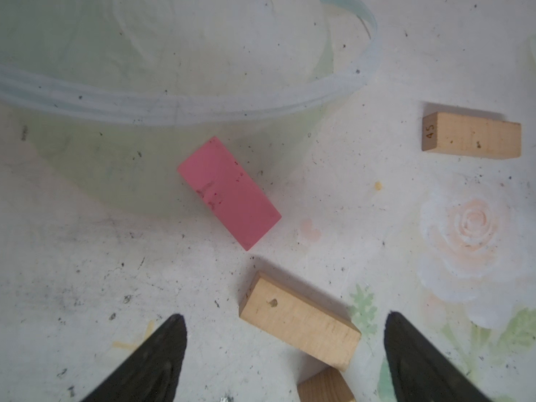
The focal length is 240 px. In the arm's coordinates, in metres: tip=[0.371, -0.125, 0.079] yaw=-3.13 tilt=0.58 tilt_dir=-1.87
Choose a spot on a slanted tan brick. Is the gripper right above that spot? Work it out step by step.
Slanted tan brick: pixel (298, 329)
Spot straight below the gripper: (268, 289)
Error right in the picture ≈ 0.018 m
Error up in the picture ≈ -0.022 m
Picture right, in the arm's axes = (cos(yaw), sin(yaw)) = (cos(-3.13), sin(-3.13)) = (-1.000, -0.012)
Picture up, in the arm's axes = (-sin(yaw), cos(yaw)) = (0.012, -1.000)
Move = error right × picture right + error up × picture up = 0.018 × (-1.000, -0.012) + (-0.022) × (0.012, -1.000) = (-0.018, 0.022) m
Target = tip + move = (0.371, -0.125) + (-0.018, 0.022) = (0.353, -0.103) m
Distance to move = √((-0.018)² + 0.022²) = 0.028 m
Lined up (within 0.02 m)? 0.028 ≥ 0.02, so no
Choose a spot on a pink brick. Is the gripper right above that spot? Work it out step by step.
Pink brick: pixel (228, 193)
Spot straight below the gripper: (268, 289)
Error right in the picture ≈ -0.023 m
Error up in the picture ≈ 0.053 m
Picture right, in the arm's axes = (cos(yaw), sin(yaw)) = (cos(-3.13), sin(-3.13)) = (-1.000, -0.012)
Picture up, in the arm's axes = (-sin(yaw), cos(yaw)) = (0.012, -1.000)
Move = error right × picture right + error up × picture up = -0.023 × (-1.000, -0.012) + 0.053 × (0.012, -1.000) = (0.024, -0.053) m
Target = tip + move = (0.371, -0.125) + (0.024, -0.053) = (0.395, -0.178) m
Distance to move = √(0.024² + (-0.053)²) = 0.058 m
Lined up (within 0.02 m)? 0.058 ≥ 0.02, so no
